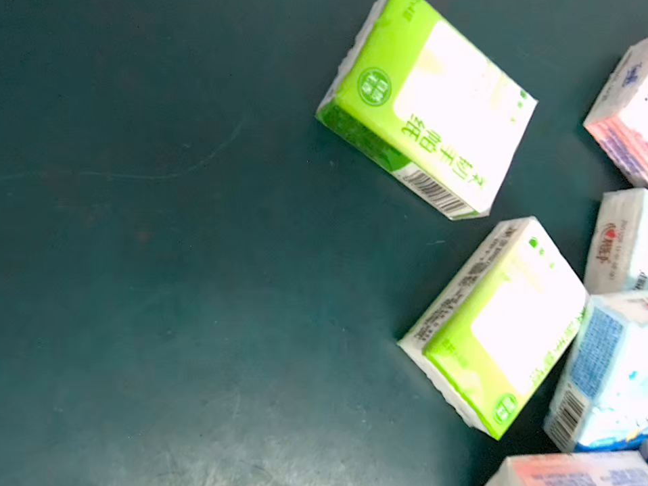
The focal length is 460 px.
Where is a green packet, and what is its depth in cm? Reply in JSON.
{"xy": [419, 101], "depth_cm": 16.5}
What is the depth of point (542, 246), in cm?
18.7
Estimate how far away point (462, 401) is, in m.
0.181
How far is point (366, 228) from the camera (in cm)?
18.7
